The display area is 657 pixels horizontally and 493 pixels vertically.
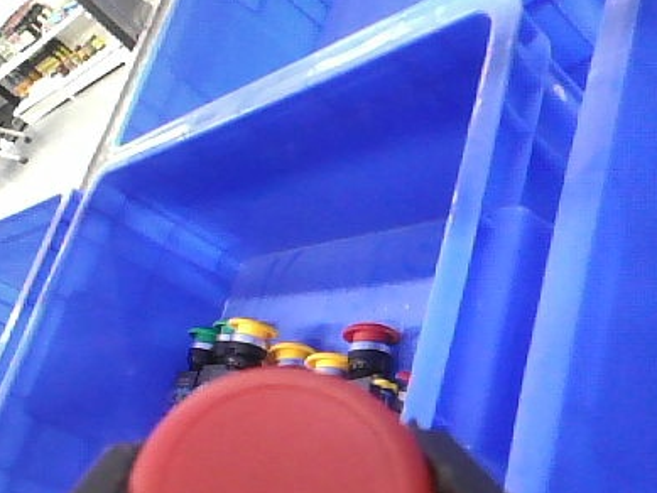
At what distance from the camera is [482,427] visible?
31.5 centimetres

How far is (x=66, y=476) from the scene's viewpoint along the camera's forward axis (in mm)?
636

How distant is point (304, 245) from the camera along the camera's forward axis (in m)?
0.684

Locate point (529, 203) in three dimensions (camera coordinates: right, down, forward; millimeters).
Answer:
(83, -18, 353)

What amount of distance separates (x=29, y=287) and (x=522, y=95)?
440 millimetres

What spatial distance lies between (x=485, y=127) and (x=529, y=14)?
76mm

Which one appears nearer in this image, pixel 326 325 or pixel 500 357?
pixel 500 357

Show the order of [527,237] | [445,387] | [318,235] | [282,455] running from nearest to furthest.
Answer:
[282,455] → [445,387] → [527,237] → [318,235]

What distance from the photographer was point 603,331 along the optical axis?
27.6 centimetres

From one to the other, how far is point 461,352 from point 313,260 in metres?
0.355

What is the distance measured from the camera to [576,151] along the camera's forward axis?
30.1cm

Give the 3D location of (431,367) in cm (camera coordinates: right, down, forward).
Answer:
(3.8, 4.5, 31.2)

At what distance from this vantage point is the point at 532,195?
35.6 cm

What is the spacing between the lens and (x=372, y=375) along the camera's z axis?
20.41 inches

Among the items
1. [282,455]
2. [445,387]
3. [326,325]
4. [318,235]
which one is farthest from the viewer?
[318,235]

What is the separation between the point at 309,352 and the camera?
582 millimetres

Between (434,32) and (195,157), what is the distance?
0.257m

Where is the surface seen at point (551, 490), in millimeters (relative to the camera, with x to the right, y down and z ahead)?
(66, 73, 251)

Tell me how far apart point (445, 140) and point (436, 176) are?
41 mm

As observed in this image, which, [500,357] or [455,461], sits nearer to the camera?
[455,461]

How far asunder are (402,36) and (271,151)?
0.174 m

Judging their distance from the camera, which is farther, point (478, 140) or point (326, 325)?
point (326, 325)

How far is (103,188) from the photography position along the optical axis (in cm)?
68.7
